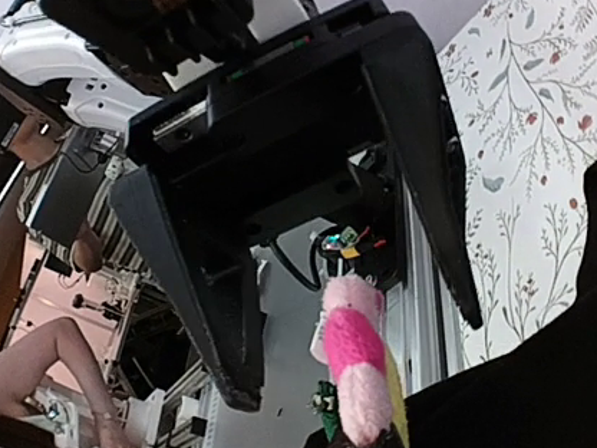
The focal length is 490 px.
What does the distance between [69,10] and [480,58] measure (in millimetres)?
428

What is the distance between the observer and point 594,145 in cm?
26.8

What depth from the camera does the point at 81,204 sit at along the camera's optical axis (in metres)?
0.979

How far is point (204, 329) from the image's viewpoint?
0.136m

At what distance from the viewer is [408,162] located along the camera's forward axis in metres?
0.123

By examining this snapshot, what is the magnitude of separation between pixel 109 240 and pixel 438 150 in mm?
1304

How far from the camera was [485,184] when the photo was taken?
0.361 meters

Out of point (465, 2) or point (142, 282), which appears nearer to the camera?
point (465, 2)

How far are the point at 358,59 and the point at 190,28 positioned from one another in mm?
49

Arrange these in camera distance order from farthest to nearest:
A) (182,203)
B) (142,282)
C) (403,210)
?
(142,282)
(403,210)
(182,203)

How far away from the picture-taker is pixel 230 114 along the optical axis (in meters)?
0.148

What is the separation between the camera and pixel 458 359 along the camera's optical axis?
0.315 metres

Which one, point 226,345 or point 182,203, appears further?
point 182,203

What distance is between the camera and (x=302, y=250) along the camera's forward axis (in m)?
0.636

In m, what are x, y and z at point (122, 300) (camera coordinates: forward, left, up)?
(3.400, 1.283, -0.564)

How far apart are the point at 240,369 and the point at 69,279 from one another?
3.911 m

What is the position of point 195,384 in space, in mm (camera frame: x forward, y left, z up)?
(852, 190, -290)

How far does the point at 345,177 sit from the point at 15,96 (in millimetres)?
384

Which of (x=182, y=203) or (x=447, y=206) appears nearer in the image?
(x=447, y=206)

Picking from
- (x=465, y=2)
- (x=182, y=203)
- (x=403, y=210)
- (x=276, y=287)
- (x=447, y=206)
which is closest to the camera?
(x=447, y=206)

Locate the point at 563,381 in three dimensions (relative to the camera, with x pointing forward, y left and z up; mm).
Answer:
(160, -98, -62)

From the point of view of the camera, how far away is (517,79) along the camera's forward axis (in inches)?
14.57

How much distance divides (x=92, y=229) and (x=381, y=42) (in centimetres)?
121.0
